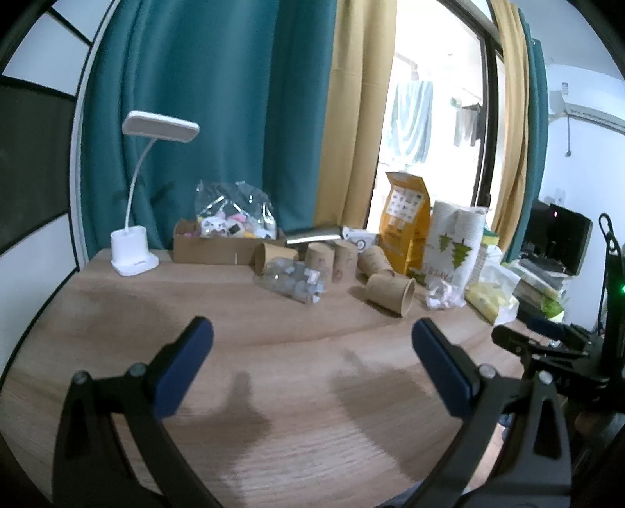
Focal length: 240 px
Sweeping across the image from its right edge, which of the brown paper cup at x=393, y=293 or the white desk lamp would the gripper draw level with first? -> The brown paper cup
Is the white desk lamp's pixel column index in the image lower than the brown paper cup's? -> Yes
